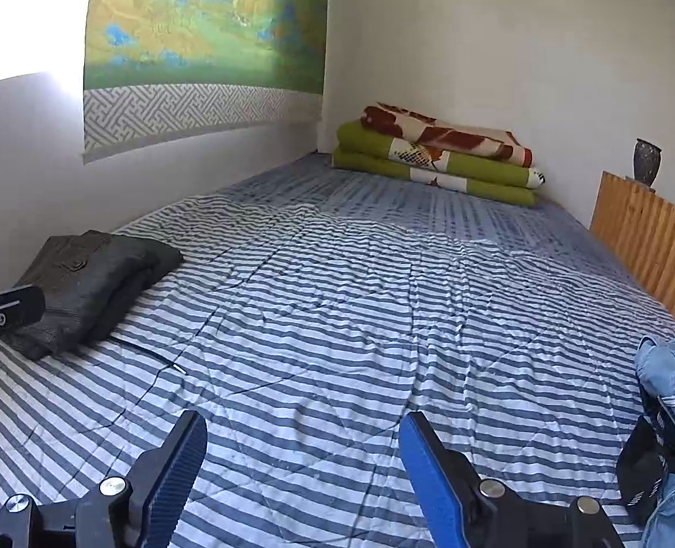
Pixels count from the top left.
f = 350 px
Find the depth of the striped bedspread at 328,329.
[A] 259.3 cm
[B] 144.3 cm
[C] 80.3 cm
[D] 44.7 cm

D

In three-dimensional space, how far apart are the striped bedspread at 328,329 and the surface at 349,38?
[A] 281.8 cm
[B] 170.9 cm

B

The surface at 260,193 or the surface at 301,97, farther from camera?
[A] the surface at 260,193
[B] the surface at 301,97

B

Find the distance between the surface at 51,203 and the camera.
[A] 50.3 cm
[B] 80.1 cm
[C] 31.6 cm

A

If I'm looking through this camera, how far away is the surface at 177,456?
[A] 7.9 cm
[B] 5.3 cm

A

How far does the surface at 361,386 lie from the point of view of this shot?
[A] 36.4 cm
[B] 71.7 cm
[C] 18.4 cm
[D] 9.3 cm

A

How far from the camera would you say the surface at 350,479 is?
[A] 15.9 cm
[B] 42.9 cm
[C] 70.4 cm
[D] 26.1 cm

D

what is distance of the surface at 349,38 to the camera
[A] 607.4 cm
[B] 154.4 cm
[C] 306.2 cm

B

